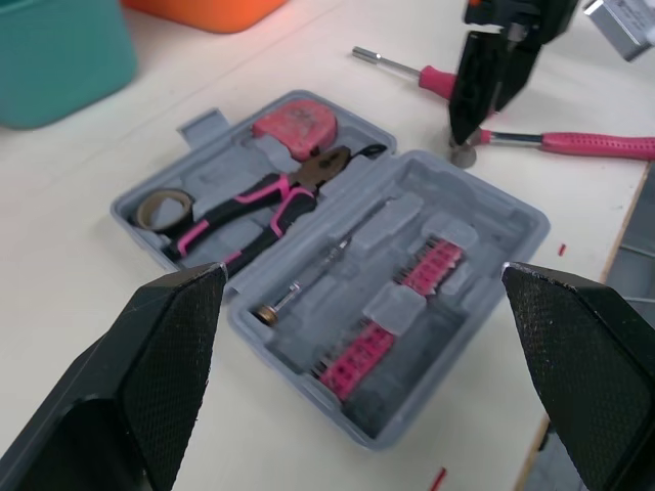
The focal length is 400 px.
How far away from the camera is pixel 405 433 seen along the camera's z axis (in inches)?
8.40

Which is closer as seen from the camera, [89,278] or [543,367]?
[543,367]

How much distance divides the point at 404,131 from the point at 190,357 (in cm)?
32.3

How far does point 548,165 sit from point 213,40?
38.3 cm

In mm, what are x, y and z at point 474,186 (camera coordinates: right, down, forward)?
(105, -42, 295)

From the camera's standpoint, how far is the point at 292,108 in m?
0.345

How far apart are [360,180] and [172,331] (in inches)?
9.54

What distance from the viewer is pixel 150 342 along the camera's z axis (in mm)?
63

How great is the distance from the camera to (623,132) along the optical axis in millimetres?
365

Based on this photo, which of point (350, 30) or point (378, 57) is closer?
point (378, 57)

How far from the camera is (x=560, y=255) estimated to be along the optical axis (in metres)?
0.284

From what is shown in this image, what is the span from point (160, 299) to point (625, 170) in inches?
15.41

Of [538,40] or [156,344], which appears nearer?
[156,344]

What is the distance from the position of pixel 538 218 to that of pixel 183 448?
270 millimetres

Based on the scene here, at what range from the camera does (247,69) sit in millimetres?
426

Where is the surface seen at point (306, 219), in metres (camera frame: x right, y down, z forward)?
(-0.017, -0.017, 0.279)

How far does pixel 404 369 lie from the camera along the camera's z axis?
226 mm

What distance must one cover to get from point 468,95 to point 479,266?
0.128 meters

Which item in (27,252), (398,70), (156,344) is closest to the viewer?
(156,344)

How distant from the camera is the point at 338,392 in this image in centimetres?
21.1

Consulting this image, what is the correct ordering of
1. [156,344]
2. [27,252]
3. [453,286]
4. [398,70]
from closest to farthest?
[156,344], [453,286], [27,252], [398,70]

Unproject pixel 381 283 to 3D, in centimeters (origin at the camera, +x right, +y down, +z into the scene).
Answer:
(3.2, 2.5, 25.7)

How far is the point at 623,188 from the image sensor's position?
32.5 centimetres
